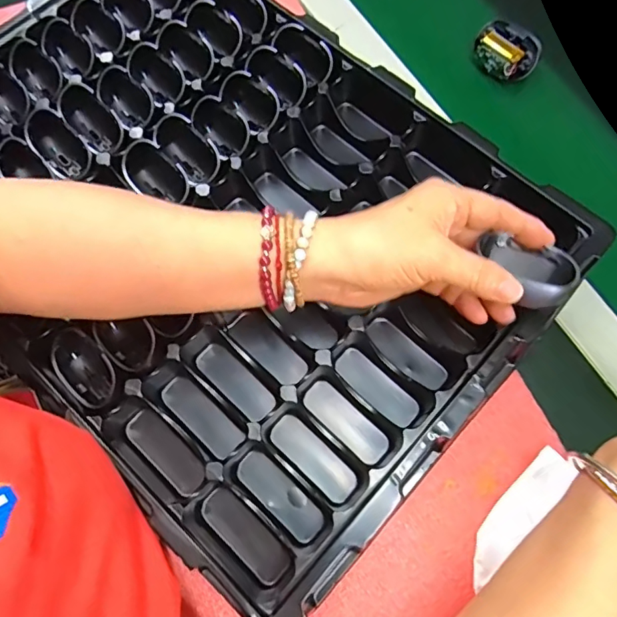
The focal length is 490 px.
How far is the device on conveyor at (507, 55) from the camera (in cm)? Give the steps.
Endpoints: (477, 36), (535, 67)
Physical size ≈ 5.7 cm
Size in the image = √((535 - 477)² + (67 - 36)²) = 66 px
Depth = focal length × physical size / size in the image = 490 × 5.7 / 66 = 42.3 cm
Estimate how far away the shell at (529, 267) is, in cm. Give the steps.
Endpoints: (475, 249), (580, 277)
Physical size ≈ 6.2 cm
Size in the image = √((580 - 475)² + (277 - 249)²) = 109 px
Depth = focal length × physical size / size in the image = 490 × 6.2 / 109 = 27.9 cm
